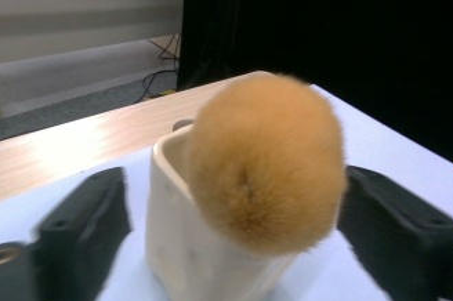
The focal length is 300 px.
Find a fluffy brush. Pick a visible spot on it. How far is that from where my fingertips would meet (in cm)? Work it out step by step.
Where the fingertips would meet: pixel (228, 185), depth ≈ 11.4 cm
Fluffy brush: pixel (264, 162), depth ≈ 6.8 cm
Forward = object depth - fingertip depth = 6.8 - 11.4 = -4.6 cm
Right of the fingertips ≈ 0.4 cm
Down from the fingertips ≈ -0.8 cm
Straight-line distance = √(forward² + right² + down²) = √((-4.6)² + 0.4² + (-0.8)²) = 4.7 cm
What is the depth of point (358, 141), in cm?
39.6
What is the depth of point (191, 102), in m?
0.431
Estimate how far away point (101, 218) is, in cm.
7.4
